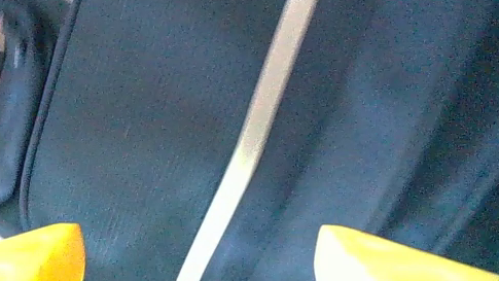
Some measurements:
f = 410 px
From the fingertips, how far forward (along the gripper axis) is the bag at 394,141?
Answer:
55 mm
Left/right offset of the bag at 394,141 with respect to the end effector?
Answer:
71 mm to the right
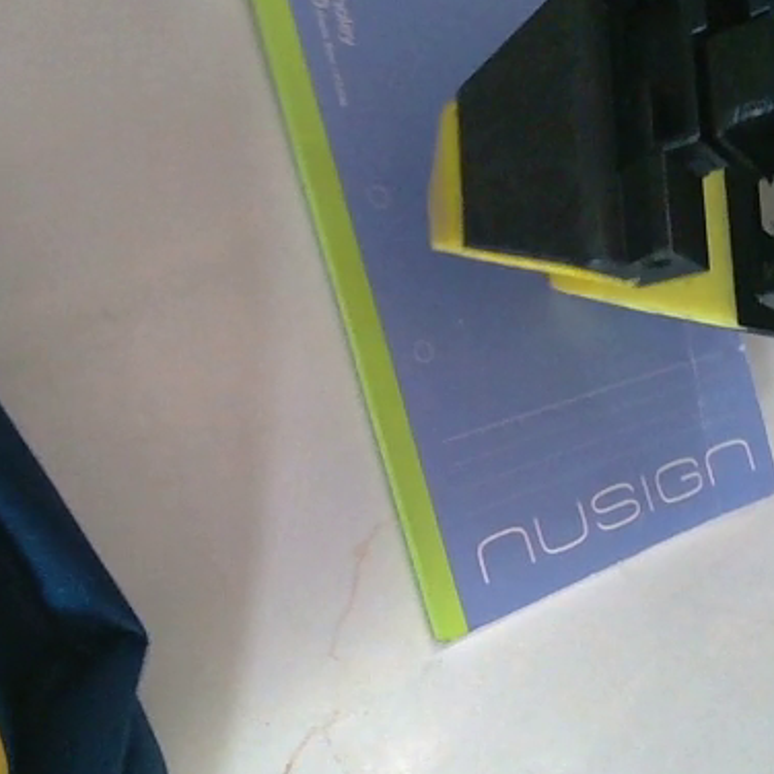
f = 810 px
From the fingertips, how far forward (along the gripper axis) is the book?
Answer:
167 mm
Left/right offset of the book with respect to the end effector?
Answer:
55 mm to the right
